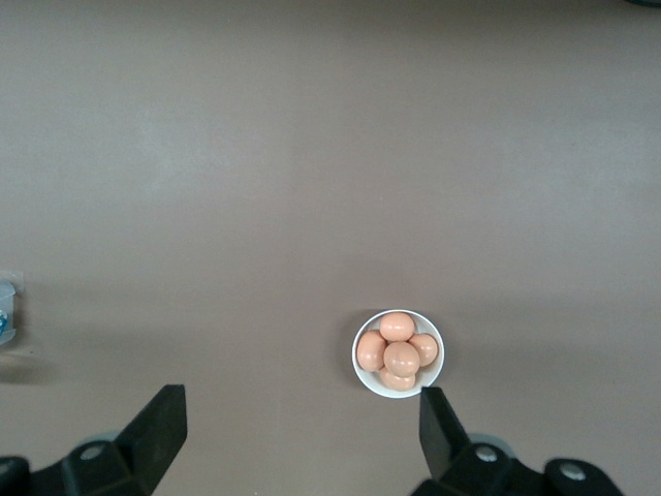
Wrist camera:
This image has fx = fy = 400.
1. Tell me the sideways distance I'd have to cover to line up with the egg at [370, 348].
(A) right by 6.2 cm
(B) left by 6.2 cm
A
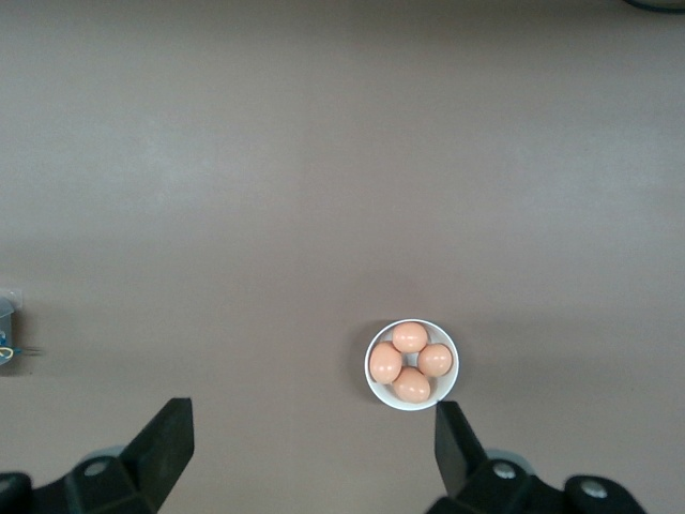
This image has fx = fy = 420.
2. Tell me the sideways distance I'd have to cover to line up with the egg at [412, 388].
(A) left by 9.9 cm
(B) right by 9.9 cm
B
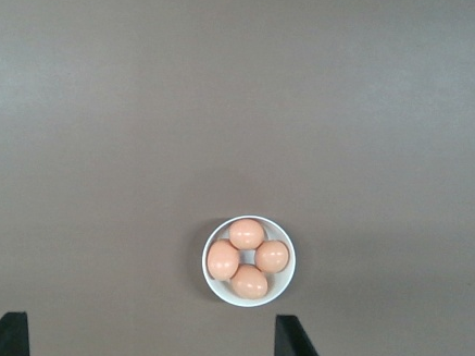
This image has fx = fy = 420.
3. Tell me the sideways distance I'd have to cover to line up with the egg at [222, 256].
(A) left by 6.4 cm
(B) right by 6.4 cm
B
